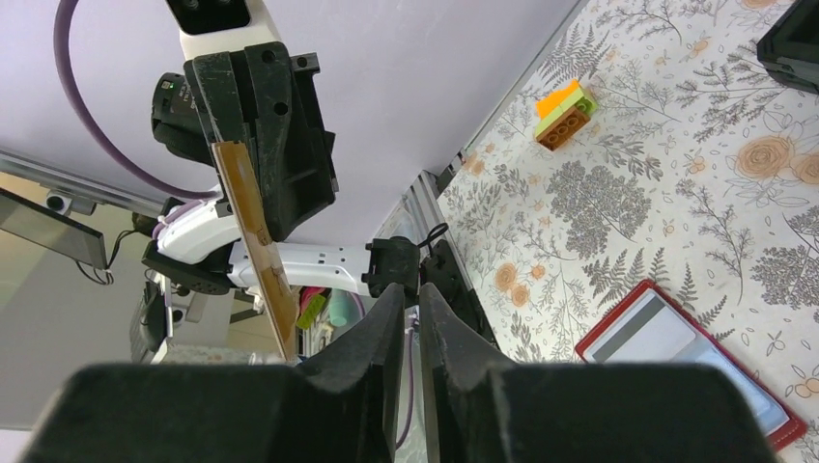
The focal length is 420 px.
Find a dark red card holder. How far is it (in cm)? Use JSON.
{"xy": [789, 433], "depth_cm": 3.0}
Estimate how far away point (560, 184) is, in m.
0.541
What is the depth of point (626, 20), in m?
0.537
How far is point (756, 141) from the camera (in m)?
0.364
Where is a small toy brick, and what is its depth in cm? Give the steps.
Location: (573, 120)
Opposite edges: (541, 144), (583, 112)
Apparent size = sqrt((583 - 541)^2 + (144 - 112)^2) = 53 px
True size ≈ 6.5 cm
Depth = focal length * true size / apparent size = 420 * 6.5 / 53 = 51.5 cm
